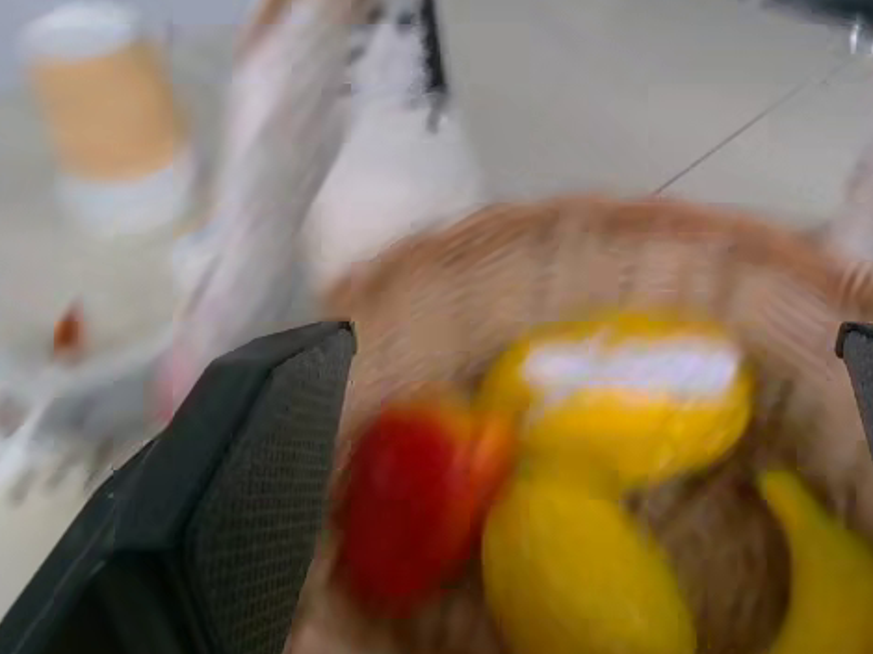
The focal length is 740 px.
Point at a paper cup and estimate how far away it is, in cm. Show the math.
Pixel: (97, 73)
Opposite edges: (80, 1), (140, 232)
Size in pixels = sqrt((140 - 80)^2 + (232 - 1)^2) = 239 px
Physical size: about 12.2 cm
Distance from the camera = focal length * physical size / size in pixels = 740 * 12.2 / 239 = 37.8 cm
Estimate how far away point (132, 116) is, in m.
0.39
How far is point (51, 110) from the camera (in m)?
0.37
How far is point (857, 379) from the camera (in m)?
0.10
